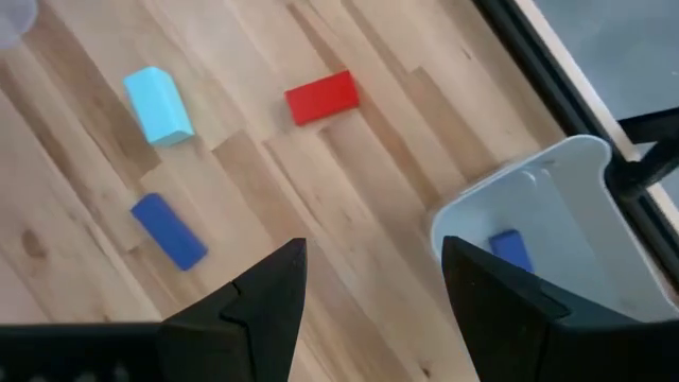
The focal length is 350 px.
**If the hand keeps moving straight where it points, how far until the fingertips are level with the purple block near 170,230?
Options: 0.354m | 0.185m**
0.185m

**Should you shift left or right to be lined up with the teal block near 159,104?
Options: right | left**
left

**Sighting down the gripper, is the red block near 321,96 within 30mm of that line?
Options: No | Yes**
No

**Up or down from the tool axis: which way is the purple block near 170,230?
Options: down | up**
down

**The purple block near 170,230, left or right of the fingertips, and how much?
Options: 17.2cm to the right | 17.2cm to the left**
17.2cm to the left

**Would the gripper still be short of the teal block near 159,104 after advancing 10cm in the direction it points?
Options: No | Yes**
Yes

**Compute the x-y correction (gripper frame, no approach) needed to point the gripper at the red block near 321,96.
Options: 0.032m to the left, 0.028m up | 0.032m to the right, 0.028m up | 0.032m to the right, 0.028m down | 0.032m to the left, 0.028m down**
0.032m to the left, 0.028m up

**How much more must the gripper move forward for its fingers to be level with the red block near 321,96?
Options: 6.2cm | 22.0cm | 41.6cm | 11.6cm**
22.0cm

